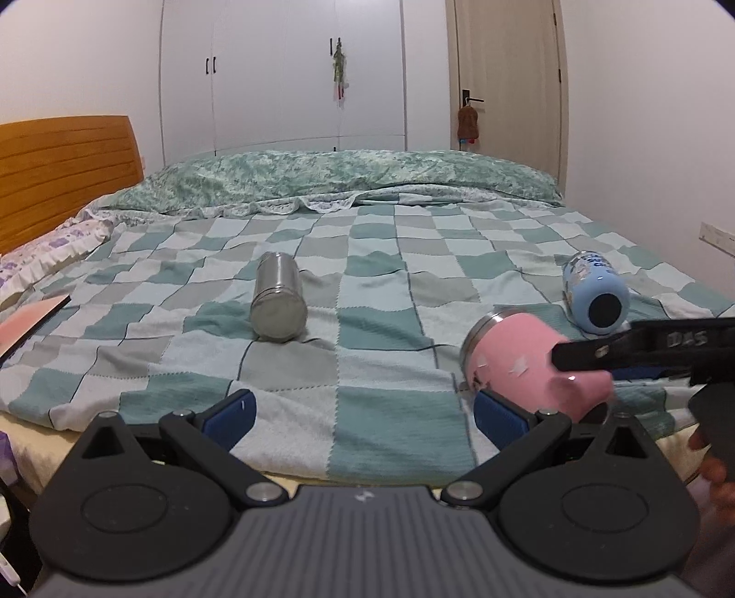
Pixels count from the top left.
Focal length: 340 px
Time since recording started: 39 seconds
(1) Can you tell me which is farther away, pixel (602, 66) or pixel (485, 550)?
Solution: That would be pixel (602, 66).
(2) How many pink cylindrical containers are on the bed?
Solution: Just one.
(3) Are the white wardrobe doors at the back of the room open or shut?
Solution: The white wardrobe doors are shut.
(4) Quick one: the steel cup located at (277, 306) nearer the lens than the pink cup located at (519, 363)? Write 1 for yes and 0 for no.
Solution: 0
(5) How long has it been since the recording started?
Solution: It has been 39 seconds since the recording started.
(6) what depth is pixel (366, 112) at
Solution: 1964 millimeters from the camera.
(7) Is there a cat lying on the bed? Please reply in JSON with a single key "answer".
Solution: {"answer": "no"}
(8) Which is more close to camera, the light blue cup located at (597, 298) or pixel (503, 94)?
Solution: The light blue cup located at (597, 298), I think.
